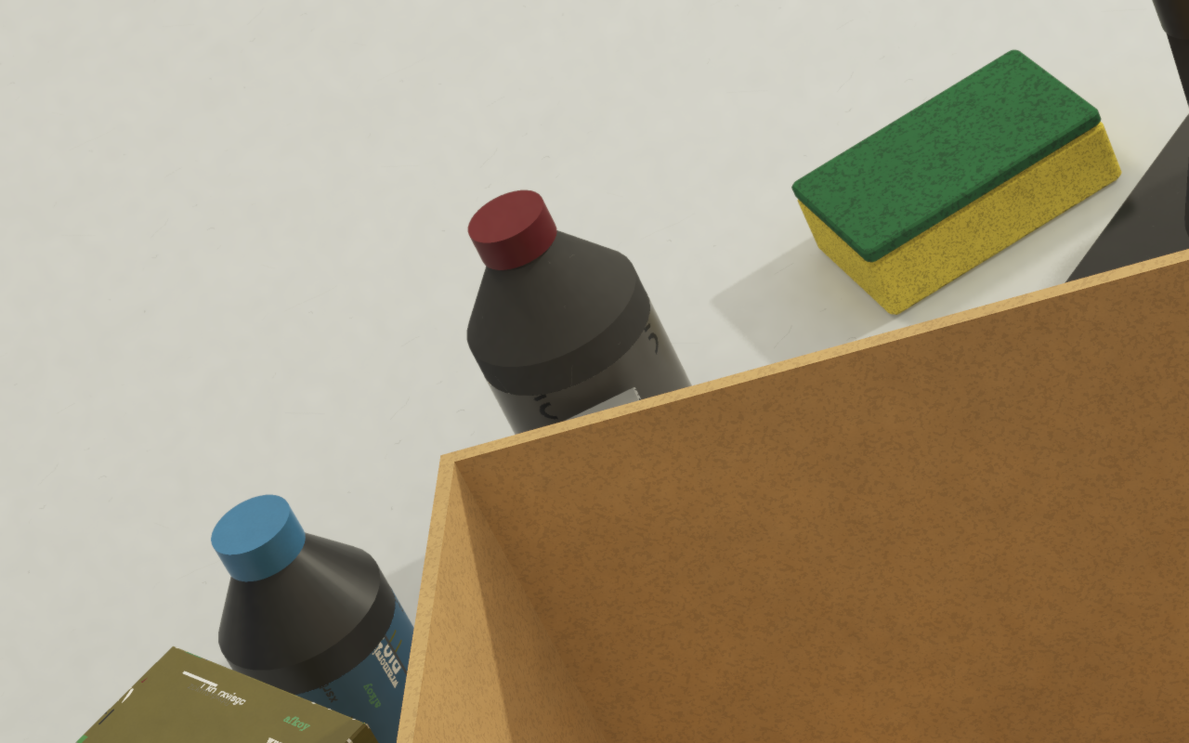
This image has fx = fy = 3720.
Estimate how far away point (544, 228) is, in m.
1.350
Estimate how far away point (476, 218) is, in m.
1.362
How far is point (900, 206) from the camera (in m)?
1.458
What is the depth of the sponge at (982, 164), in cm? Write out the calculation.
True size ≈ 11.9 cm
Edge pixels: (830, 257), (1086, 101)
Size in the image = √((1086 - 830)² + (257 - 101)²) = 300 px
Distance = focal length × true size / size in the image = 3720 × 11.9 / 300 = 147.6 cm
